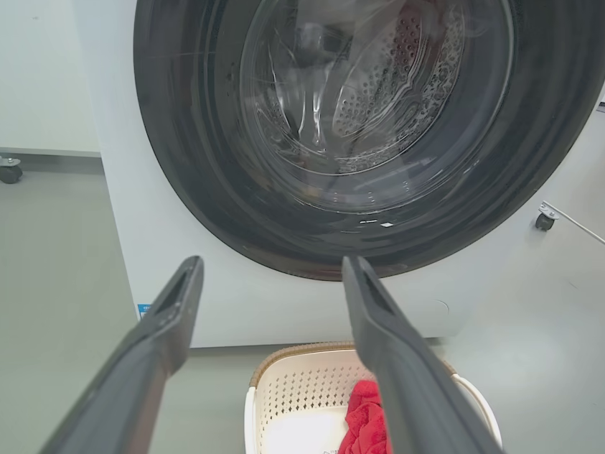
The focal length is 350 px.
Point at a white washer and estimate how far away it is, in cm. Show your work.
Pixel: (339, 118)
Endpoints: (104, 164), (558, 164)
Size in the image = 558 - 104 = 454 px
Actual size ≈ 56.8 cm
Depth = focal length × actual size / size in the image = 350 × 56.8 / 454 = 43.8 cm
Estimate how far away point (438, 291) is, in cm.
61.5
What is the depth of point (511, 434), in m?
0.609
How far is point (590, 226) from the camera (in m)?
1.272
